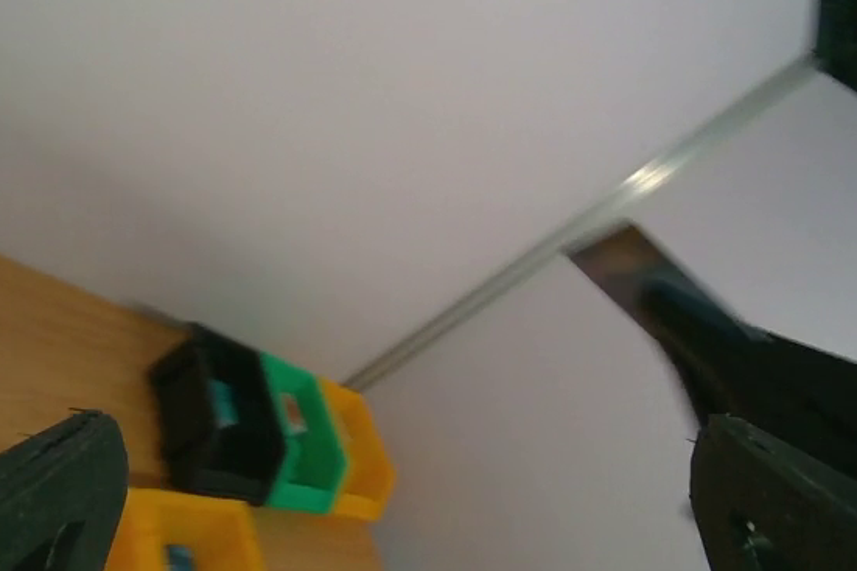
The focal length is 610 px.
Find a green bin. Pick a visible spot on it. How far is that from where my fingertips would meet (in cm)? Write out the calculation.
Where the fingertips would meet: pixel (408, 450), depth ≈ 9.5 cm
Green bin: pixel (313, 469), depth ≈ 78.4 cm
Ahead = object depth − fingertip depth = 78.4 − 9.5 = 68.9 cm
Right of the fingertips ≈ -11.8 cm
Down from the fingertips ≈ 26.8 cm
Straight-line distance = √(ahead² + right² + down²) = √(68.9² + (-11.8)² + 26.8²) = 74.9 cm
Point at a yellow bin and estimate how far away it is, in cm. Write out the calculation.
Pixel: (369, 484)
Edge pixels: (354, 391), (365, 518)
Size in the image = √((365 − 354)² + (518 − 391)²) = 127 px
Real size ≈ 18.5 cm
Distance from the camera = focal length × real size / size in the image = 610 × 18.5 / 127 = 88.9 cm
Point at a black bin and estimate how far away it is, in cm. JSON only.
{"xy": [220, 427], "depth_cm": 59.9}
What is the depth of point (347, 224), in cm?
77.8
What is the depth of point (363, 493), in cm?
86.0
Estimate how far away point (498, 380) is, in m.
0.928
